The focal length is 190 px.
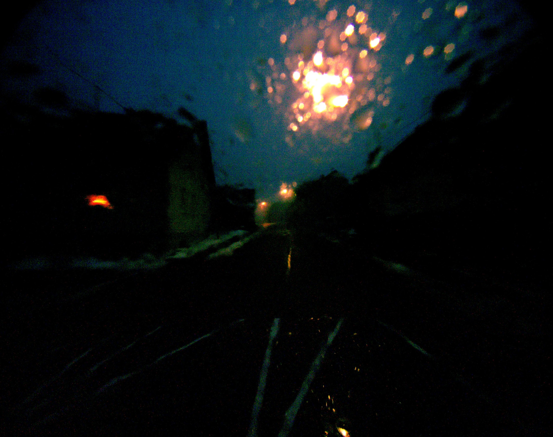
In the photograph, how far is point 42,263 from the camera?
6.52 metres

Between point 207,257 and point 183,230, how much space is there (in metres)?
3.04

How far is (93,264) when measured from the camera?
663 centimetres

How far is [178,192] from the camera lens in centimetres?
1026

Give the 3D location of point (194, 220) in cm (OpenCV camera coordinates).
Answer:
(-575, 0, 1339)

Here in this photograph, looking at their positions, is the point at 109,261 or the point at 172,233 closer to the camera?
the point at 109,261

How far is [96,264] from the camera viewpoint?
6.65 meters

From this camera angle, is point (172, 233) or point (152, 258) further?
point (172, 233)

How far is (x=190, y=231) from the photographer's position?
40.6ft

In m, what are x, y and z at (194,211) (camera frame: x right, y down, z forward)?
(-5.91, -0.61, 13.76)

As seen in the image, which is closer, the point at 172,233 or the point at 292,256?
the point at 292,256

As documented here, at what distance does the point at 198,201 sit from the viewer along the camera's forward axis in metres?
14.6

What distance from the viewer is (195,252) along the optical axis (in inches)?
387

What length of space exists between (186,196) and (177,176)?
1.79 m

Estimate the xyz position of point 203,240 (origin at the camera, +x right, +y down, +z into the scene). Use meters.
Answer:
(-5.76, 1.52, 14.98)

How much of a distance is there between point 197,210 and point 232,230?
6.92 meters

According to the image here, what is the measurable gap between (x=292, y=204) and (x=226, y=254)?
43.0m

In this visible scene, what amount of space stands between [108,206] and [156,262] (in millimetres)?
3421

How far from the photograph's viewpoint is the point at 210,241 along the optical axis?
1407 cm

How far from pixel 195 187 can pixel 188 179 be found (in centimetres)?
160

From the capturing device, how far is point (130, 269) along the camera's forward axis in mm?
6473
